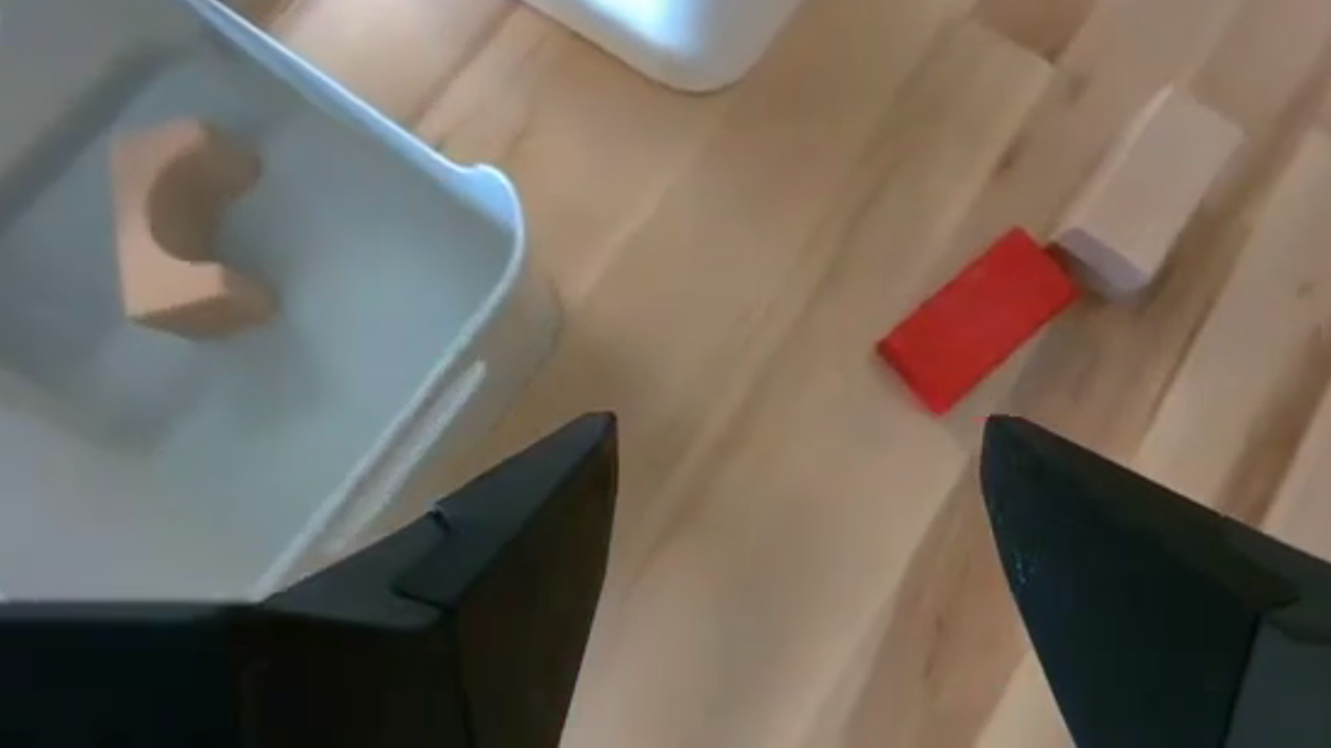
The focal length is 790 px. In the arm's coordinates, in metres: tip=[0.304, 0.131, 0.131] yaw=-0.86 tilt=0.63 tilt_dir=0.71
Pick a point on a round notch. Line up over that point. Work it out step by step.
Round notch: at (181, 237)
Spot straight below the gripper: (775, 507)
Error right in the image ~ -0.192 m
Error up in the image ~ 0.084 m
Image right, in the arm's axes = (cos(yaw), sin(yaw)) = (cos(-0.86), sin(-0.86)) = (0.652, -0.758)
Image up, in the arm's axes = (-sin(yaw), cos(yaw)) = (0.758, 0.652)
Move = error right * image right + error up * image up = -0.192 * (0.652, -0.758) + 0.084 * (0.758, 0.652) = (-0.062, 0.200) m
New position = tip + move = (0.304, 0.131) + (-0.062, 0.200) = (0.242, 0.331) m
Length of the move = sqrt((-0.062)**2 + 0.200**2) = 0.209 m
Already lined up (within 0.02 m)? 0.209 >= 0.02, so no
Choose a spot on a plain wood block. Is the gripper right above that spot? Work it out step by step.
Plain wood block: at (1146, 188)
Spot straight below the gripper: (775, 507)
Error right in the image ~ 0.116 m
Error up in the image ~ 0.095 m
Image right, in the arm's axes = (cos(yaw), sin(yaw)) = (cos(-0.86), sin(-0.86)) = (0.652, -0.758)
Image up, in the arm's axes = (-sin(yaw), cos(yaw)) = (0.758, 0.652)
Move = error right * image right + error up * image up = 0.116 * (0.652, -0.758) + 0.095 * (0.758, 0.652) = (0.148, -0.026) m
New position = tip + move = (0.304, 0.131) + (0.148, -0.026) = (0.452, 0.105) m
Length of the move = sqrt(0.148**2 + (-0.026)**2) = 0.150 m
Lined up (within 0.02 m)? 0.150 >= 0.02, so no
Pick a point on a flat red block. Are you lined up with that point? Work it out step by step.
Flat red block: at (978, 320)
Spot straight below the gripper: (775, 507)
Error right in the image ~ 0.065 m
Error up in the image ~ 0.057 m
Image right, in the arm's axes = (cos(yaw), sin(yaw)) = (cos(-0.86), sin(-0.86)) = (0.652, -0.758)
Image up, in the arm's axes = (-sin(yaw), cos(yaw)) = (0.758, 0.652)
Move = error right * image right + error up * image up = 0.065 * (0.652, -0.758) + 0.057 * (0.758, 0.652) = (0.086, -0.012) m
New position = tip + move = (0.304, 0.131) + (0.086, -0.012) = (0.390, 0.119) m
Length of the move = sqrt(0.086**2 + (-0.012)**2) = 0.087 m
Lined up (within 0.02 m)? 0.087 >= 0.02, so no
